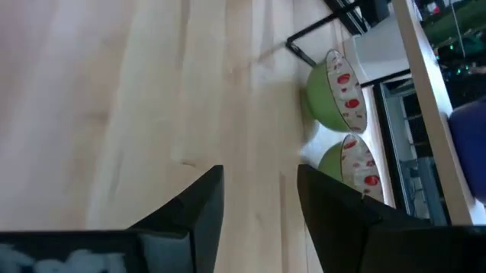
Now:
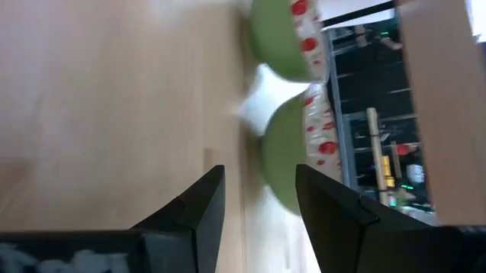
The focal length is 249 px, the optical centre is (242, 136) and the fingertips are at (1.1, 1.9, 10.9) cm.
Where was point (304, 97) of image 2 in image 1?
[346, 141]
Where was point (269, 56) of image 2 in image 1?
[320, 115]
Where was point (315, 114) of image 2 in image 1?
[358, 154]
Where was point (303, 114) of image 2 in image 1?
[347, 154]
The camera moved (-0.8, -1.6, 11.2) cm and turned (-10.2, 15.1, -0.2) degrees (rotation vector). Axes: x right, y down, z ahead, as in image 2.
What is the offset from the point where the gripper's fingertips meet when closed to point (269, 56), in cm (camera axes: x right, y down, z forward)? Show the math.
Match in image 1: (320, 115)
Lens distortion: small
With the camera's turn undone = (320, 115) rotated by (10.2, -15.1, 0.2) degrees = (253, 71)
Shift in x = 253 - 269 = -16 px
Pixels from centre = 253 - 242 = 11 px
Depth = (focal length * move right - pixels from centre * move ahead) / shift = (249 * (-0.8) - 11 * 11.2) / (-16) = (-199.2 - 123.2) / (-16) = -322.4 / (-16) = 20.1 cm
Right of the camera = (x - centre x) * depth / focal length = (269 - 242) * 20.1 / 249 = 2.2 cm
Down from the camera = (y - centre y) * depth / focal length = (56 - 136) * 20.1 / 249 = -6.5 cm
Offset = (right, down, depth) - fingertips = (2.2, -6.5, 20.1) - (1.1, 1.9, 10.9) = (1.1, -8.4, 9.2) cm
Would the fingertips close on that exact spot? no
